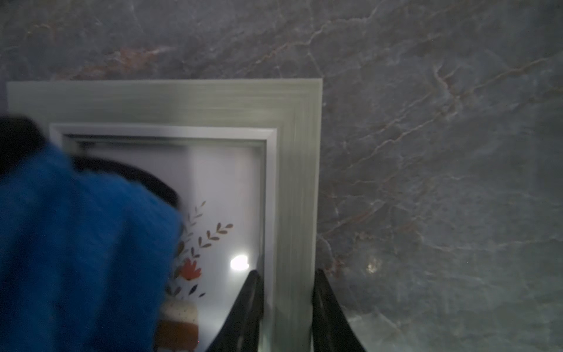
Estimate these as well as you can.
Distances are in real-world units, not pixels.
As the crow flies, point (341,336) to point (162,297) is 3.2 inches.
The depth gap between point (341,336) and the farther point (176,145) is 1.3 inches.
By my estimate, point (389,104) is 3.5 inches from the camera.
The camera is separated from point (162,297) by 3.6 inches.
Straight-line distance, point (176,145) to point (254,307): 2.9 inches.
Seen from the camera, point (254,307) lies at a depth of 3.0 inches.
